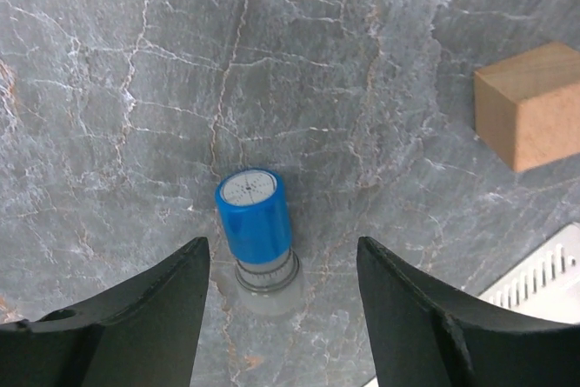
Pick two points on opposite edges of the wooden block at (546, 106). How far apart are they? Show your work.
Physical span ≈ 4.0 cm
Edge pixels: (528, 51), (564, 157)
Span in the image = sqrt((564 - 528)^2 + (157 - 51)^2) = 112 px
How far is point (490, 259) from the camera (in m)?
0.219
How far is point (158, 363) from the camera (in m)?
0.088
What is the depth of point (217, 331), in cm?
24.0
